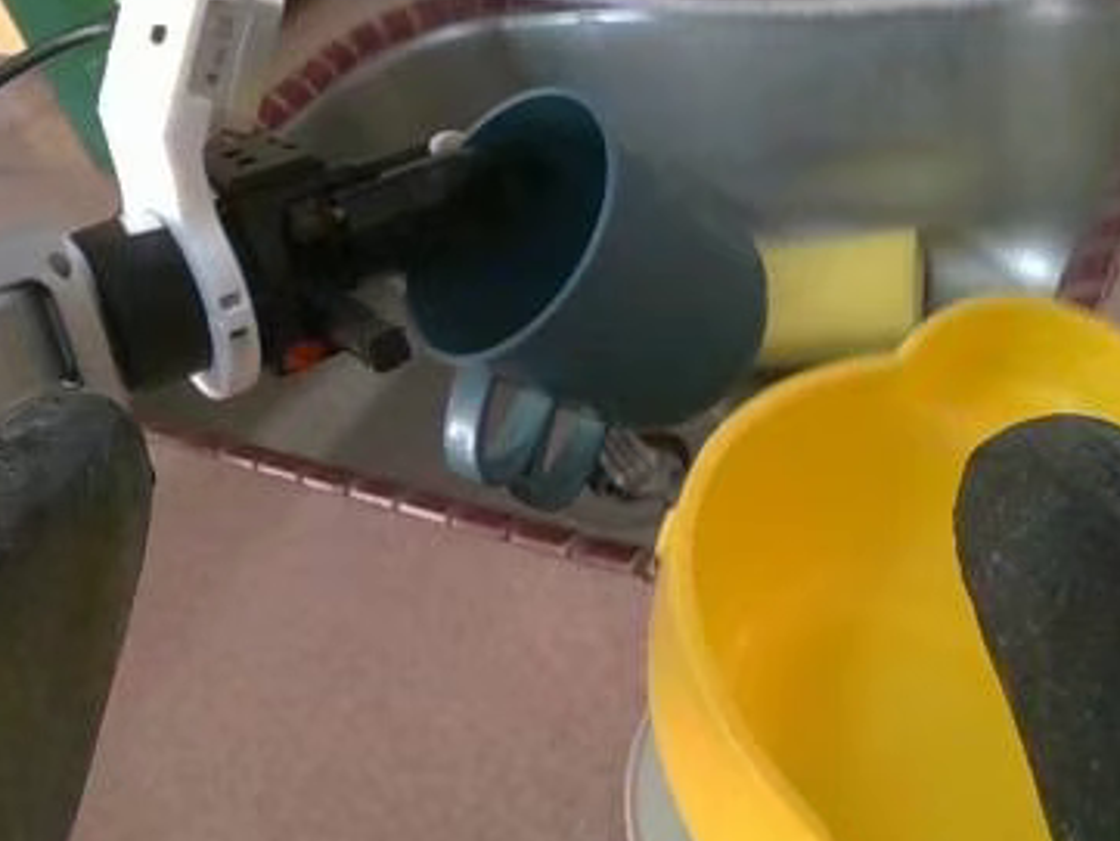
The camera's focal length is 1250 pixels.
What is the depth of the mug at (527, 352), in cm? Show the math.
True span ≈ 9.7 cm
Endpoints: (447, 456), (667, 175)
Apparent span = √((667 − 447)² + (456 − 175)²) = 357 px
Distance = focal length × true span / apparent span = 1250 × 9.7 / 357 = 34.0 cm
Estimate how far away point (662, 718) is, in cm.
17.8
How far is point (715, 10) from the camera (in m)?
0.569
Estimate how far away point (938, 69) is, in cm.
52.3
